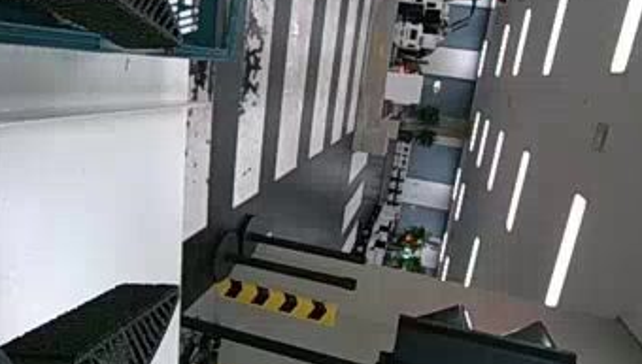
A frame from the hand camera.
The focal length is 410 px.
Q1. Can you tell how far point (x=625, y=266) is from the camera in m? A rough figure will do. Format: JSON
A1. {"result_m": 2.9}

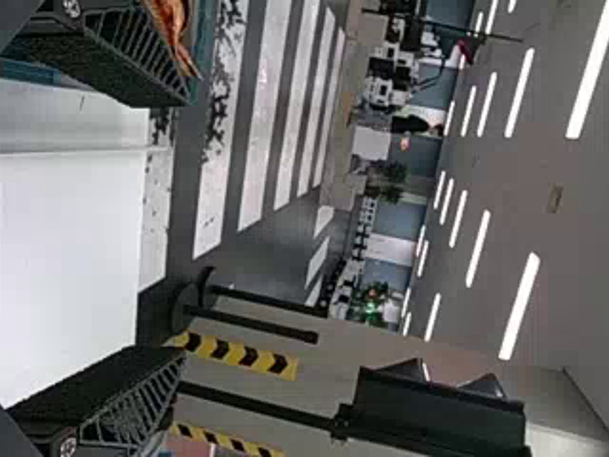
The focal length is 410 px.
Q2. Can you tell how far point (x=362, y=212) is from the camera in m? A rough figure will do. Format: JSON
A2. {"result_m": 15.3}

